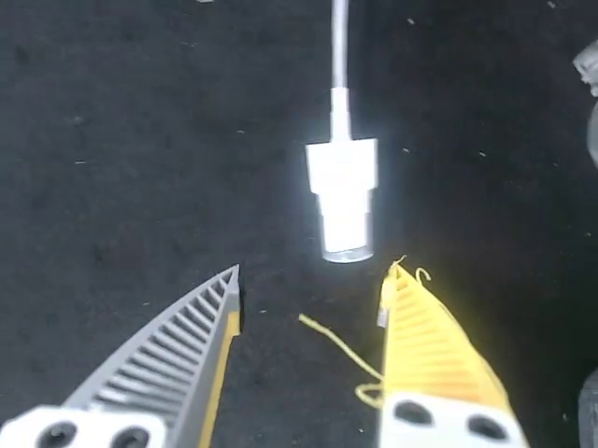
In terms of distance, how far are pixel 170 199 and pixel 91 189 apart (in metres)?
0.033

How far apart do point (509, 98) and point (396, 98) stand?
0.040 meters

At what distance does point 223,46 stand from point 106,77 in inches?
1.85

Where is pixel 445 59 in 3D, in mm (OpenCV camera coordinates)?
(55, -56, 151)

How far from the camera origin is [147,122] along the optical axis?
16.4 cm

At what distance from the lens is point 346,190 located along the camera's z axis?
0.142 metres

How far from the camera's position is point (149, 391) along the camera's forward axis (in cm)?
8.2

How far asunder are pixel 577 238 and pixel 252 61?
0.435 ft

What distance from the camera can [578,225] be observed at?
151 mm

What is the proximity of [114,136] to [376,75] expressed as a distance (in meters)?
0.101

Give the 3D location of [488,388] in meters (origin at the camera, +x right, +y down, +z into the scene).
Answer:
(0.040, 0.034, 0.085)

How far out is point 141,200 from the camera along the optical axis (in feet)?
0.548

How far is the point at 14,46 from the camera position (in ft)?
0.548

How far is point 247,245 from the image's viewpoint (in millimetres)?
164

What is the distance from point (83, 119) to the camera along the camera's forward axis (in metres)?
0.166

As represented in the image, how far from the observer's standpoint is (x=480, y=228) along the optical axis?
0.153m

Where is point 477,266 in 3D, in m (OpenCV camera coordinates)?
(0.068, 0.018, 0.154)

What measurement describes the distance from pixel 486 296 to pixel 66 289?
0.163 meters
